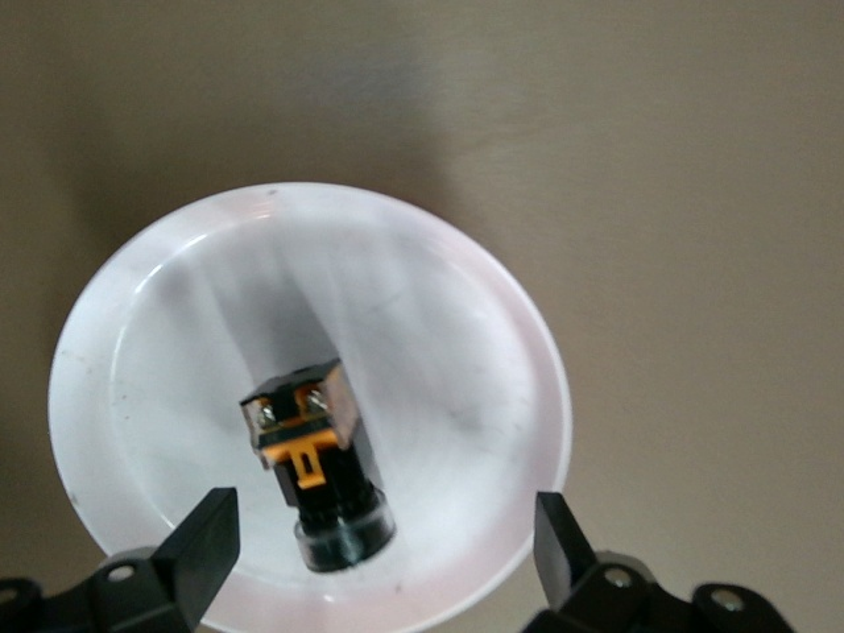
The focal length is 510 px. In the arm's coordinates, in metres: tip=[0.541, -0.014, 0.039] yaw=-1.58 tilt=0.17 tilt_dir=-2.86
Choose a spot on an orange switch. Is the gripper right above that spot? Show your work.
Orange switch: pixel (314, 462)
Where the gripper would land: (392, 436)
Gap right in the picture ≈ -0.025 m
Gap up in the picture ≈ 0.011 m, after correcting for the viewing angle (in raw pixels, the point is below the landing spot)
Picture right, in the arm's axes = (cos(yaw), sin(yaw)) = (cos(-1.58), sin(-1.58)) = (-0.009, -1.000)
Picture up, in the arm's axes = (-sin(yaw), cos(yaw)) = (1.000, -0.009)
Move = gap right × picture right + gap up × picture up = -0.025 × (-0.009, -1.000) + 0.011 × (1.000, -0.009) = (0.011, 0.025) m
Goal = tip + move = (0.541, -0.014) + (0.011, 0.025) = (0.552, 0.011) m
Length of the move = √(0.011² + 0.025²) = 0.027 m
Lined up (within 0.02 m)? 0.027 ≥ 0.02, so no
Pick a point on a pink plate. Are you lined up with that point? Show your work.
Pink plate: pixel (462, 331)
Where the gripper would land: (392, 436)
Gap right in the picture ≈ 0.028 m
Gap up in the picture ≈ 0.044 m
Picture right, in the arm's axes = (cos(yaw), sin(yaw)) = (cos(-1.58), sin(-1.58)) = (-0.009, -1.000)
Picture up, in the arm's axes = (-sin(yaw), cos(yaw)) = (1.000, -0.009)
Move = gap right × picture right + gap up × picture up = 0.028 × (-0.009, -1.000) + 0.044 × (1.000, -0.009) = (0.044, -0.028) m
Goal = tip + move = (0.541, -0.014) + (0.044, -0.028) = (0.585, -0.042) m
Length of the move = √(0.044² + (-0.028)²) = 0.052 m
Lined up (within 0.02 m)? 0.052 ≥ 0.02, so no
